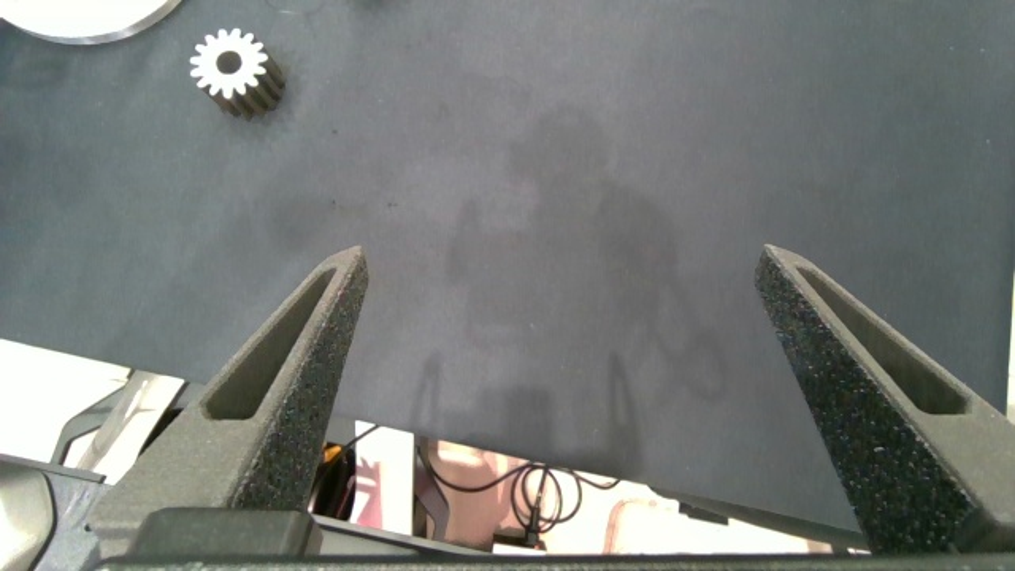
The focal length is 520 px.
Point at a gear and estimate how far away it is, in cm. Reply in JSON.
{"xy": [238, 72], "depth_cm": 28.4}
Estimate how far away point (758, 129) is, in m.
0.318
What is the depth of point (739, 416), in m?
0.291
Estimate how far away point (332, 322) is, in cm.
10.3
